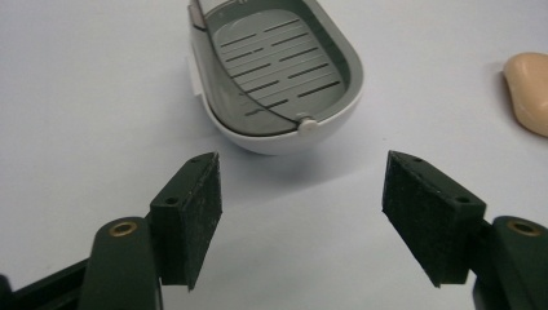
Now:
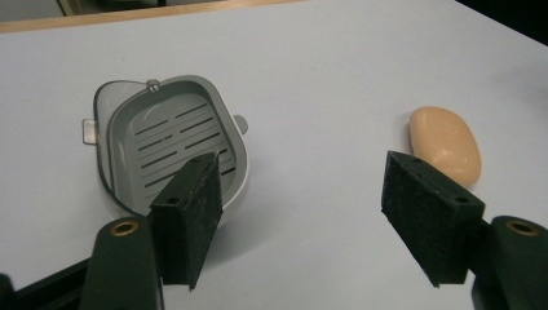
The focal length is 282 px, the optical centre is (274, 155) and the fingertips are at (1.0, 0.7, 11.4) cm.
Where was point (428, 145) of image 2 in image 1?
[533, 90]
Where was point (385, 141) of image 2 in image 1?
[476, 88]
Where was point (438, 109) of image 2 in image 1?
[541, 55]
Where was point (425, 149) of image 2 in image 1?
[529, 94]
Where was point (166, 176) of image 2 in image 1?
[259, 87]
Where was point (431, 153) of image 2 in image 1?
[537, 97]
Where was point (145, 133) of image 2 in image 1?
[232, 45]
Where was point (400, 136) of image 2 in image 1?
[492, 84]
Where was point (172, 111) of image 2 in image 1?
[260, 26]
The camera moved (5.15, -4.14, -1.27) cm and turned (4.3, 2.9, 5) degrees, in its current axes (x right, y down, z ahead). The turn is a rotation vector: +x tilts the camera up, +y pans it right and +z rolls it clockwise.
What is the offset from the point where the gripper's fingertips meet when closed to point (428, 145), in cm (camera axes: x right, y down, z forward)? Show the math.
In image 1: (533, 90)
Lens distortion: small
With the camera's turn undone = (533, 90) rotated by (-4.3, -2.9, -5) degrees = (499, 94)
Parallax in x = 499 − 428 = 71 px
Pixels from centre = 499 − 274 = 225 px
Depth = (focal length × move right − pixels from centre × move ahead) / parallax = (282 × 5.15 − 225 × (-1.27)) / 71 = (1452.3 − (-285.75)) / 71 = 1738.05 / 71 = 24.5 cm
Right of the camera ≈ 13.6 cm
Down from the camera ≈ -0.9 cm
From the fingertips = (right, down, depth) − fingertips = (13.6, -0.9, 24.5) − (1.0, 0.7, 11.4) = (12.6, -1.6, 13.1) cm
Would closing now pinch that exact spot? no
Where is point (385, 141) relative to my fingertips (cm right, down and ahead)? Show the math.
In image 1: (476, 88)
Lens distortion: small
With the camera's turn undone = (476, 88) rotated by (-4.3, -2.9, -5) degrees = (447, 96)
Parallax in x = 447 − 385 = 62 px
Pixels from centre = 447 − 274 = 173 px
Depth = (focal length × move right − pixels from centre × move ahead) / parallax = (282 × 5.15 − 173 × (-1.27)) / 62 = (1452.3 − (-219.71)) / 62 = 1672.01 / 62 = 27.0 cm
Right of the camera = (x − centre x) × depth / focal length = (385 − 274) × 27.0 / 282 = 10.6 cm
Down from the camera = (y − centre y) × depth / focal length = (141 − 155) × 27.0 / 282 = -1.3 cm
From the fingertips = (right, down, depth) − fingertips = (10.6, -1.3, 27.0) − (1.0, 0.7, 11.4) = (9.6, -2.0, 15.6) cm
Would closing now pinch that exact spot? no
